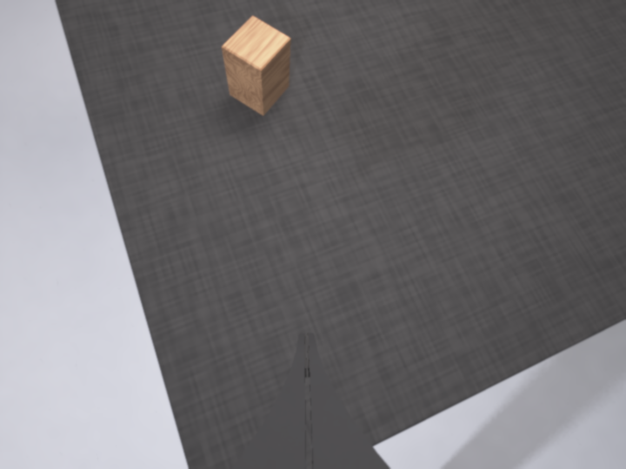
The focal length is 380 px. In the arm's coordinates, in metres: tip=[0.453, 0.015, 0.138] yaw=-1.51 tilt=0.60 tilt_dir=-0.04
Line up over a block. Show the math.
Block: pixel (257, 64)
Where the gripper would land if lowered vertically: (294, 346)
Offset right in the image ≈ -0.029 m
Offset up in the image ≈ 0.207 m
Image right, in the arm's axes = (cos(yaw), sin(yaw)) = (cos(-1.51), sin(-1.51)) = (0.061, -0.998)
Image up, in the arm's axes = (-sin(yaw), cos(yaw)) = (0.998, 0.061)
Move = offset right × image right + offset up × image up = -0.029 × (0.061, -0.998) + 0.207 × (0.998, 0.061) = (0.205, 0.042) m
Goal = tip + move = (0.453, 0.015) + (0.205, 0.042) = (0.658, 0.057) m
Distance to move = √(0.205² + 0.042²) = 0.209 m
Lined up before moving (within 0.02 m)? 0.209 ≥ 0.02, so no
